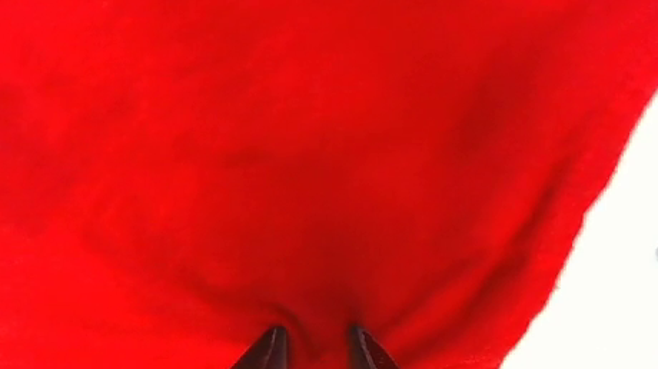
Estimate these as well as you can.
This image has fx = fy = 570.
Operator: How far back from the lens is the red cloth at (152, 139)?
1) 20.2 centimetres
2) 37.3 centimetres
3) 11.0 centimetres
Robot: 3
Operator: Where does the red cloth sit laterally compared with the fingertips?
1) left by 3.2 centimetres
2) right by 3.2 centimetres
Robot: 1
